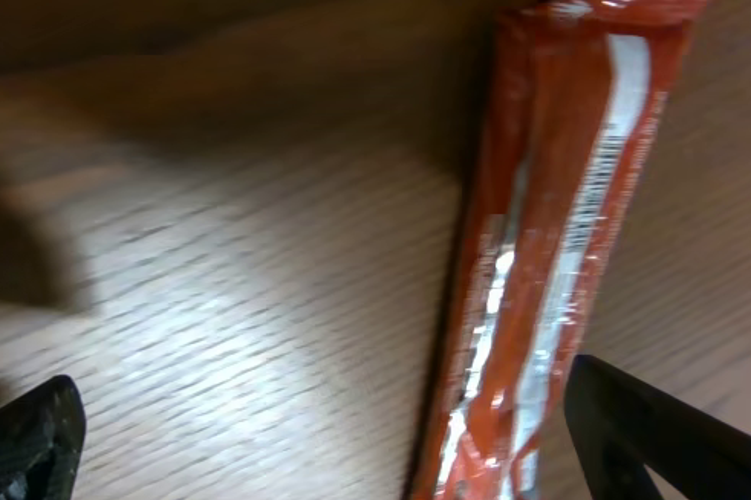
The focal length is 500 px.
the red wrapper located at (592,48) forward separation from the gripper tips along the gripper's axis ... 4.2 centimetres
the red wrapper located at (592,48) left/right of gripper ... right
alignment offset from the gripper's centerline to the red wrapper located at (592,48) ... 6.1 centimetres to the right and 6.3 centimetres up
